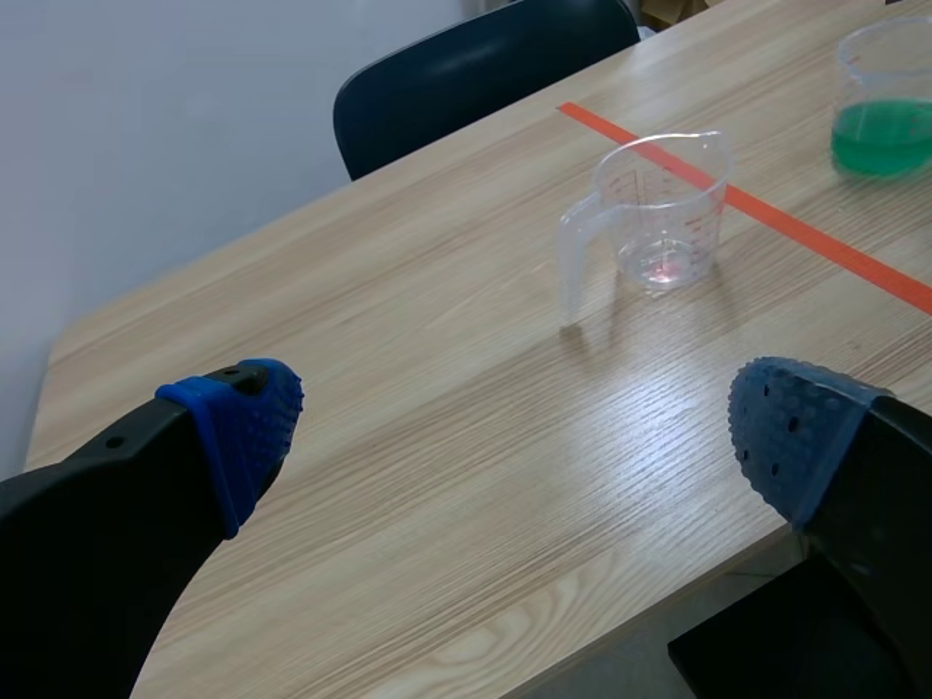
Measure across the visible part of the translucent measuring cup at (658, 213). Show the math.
Physical size ≈ 11.1 cm
Opposite edges: (559, 246), (724, 192)
Size in the image = sqrt((724 - 559)^2 + (246 - 192)^2) = 174 px
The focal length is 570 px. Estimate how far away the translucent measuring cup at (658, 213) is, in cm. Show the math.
Distance from the camera = focal length * physical size / size in the image = 570 * 11.1 / 174 = 36.4 cm
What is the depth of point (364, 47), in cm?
128.2
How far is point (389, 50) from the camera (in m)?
1.371
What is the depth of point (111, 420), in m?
0.514
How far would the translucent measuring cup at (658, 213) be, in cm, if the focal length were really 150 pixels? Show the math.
Distance from the camera = focal length * physical size / size in the image = 150 * 11.1 / 174 = 9.6 cm
